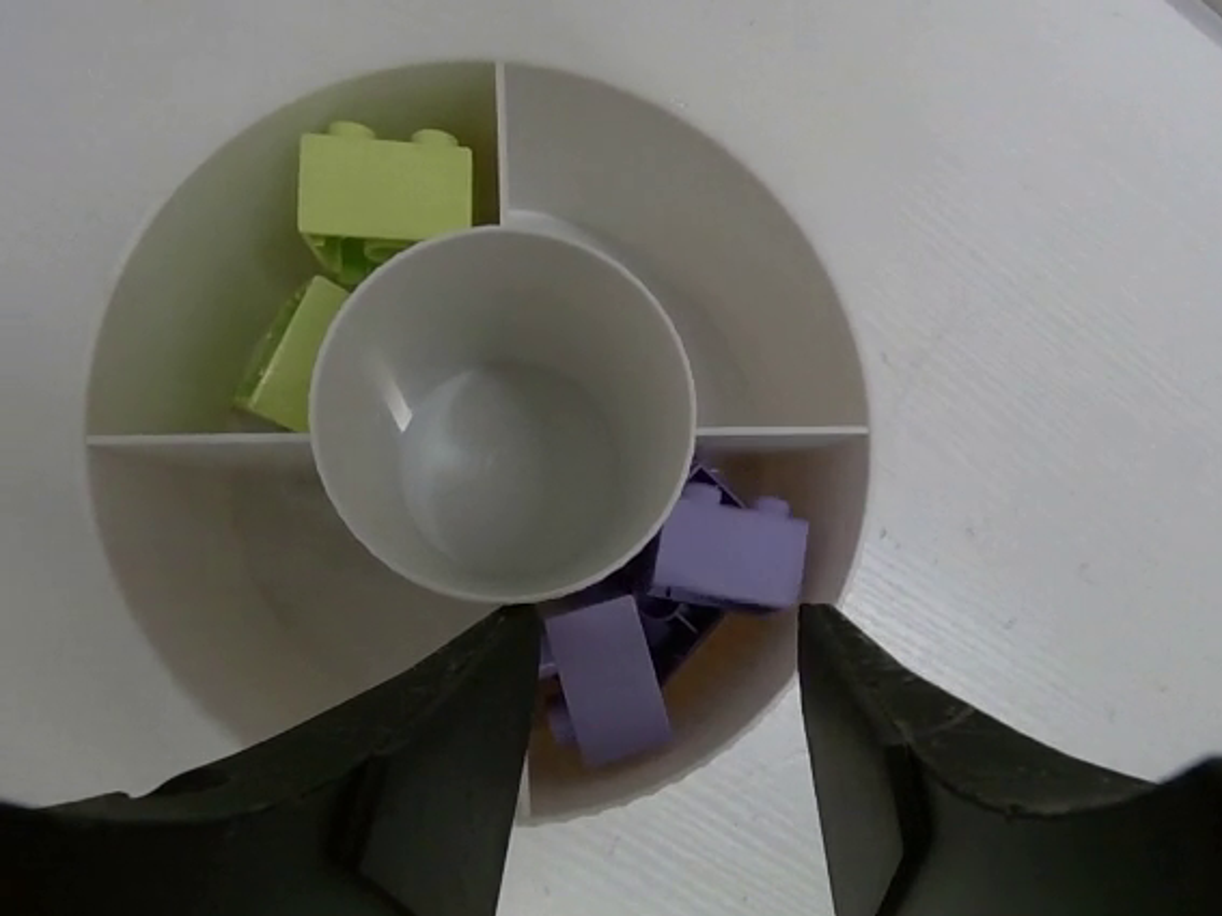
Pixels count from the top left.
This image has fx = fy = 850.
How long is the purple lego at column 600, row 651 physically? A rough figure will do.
3 cm
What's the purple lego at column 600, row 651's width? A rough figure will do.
2 cm
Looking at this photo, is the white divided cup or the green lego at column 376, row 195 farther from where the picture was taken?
the white divided cup
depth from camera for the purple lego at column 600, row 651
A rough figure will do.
17 cm
